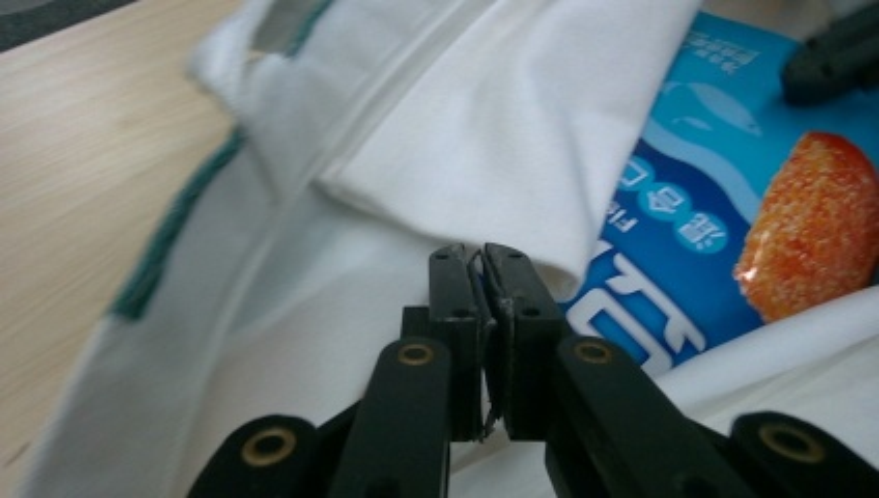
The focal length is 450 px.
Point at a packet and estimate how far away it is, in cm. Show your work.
Pixel: (741, 241)
Opposite edges: (627, 163), (869, 276)
Size in the image = √((869 − 627)² + (276 − 163)²) = 267 px
Actual size ≈ 8.9 cm
Distance = focal length × actual size / size in the image = 450 × 8.9 / 267 = 15.0 cm
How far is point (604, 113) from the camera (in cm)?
16.3
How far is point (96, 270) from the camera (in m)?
0.21
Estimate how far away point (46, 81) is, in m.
0.25
